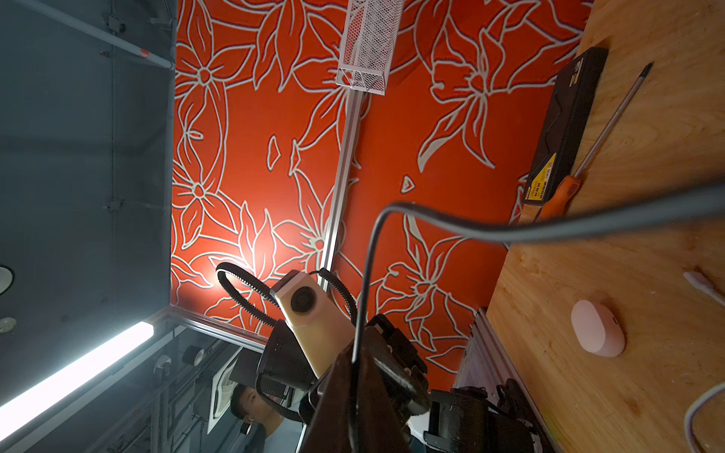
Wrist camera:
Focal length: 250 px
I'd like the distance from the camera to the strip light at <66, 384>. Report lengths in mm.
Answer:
543 mm.
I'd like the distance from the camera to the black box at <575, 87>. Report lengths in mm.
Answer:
428 mm.
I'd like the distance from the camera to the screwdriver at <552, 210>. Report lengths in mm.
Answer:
421 mm.
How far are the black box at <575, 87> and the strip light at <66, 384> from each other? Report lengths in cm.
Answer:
113.3 cm.
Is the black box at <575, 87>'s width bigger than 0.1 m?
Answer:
No.
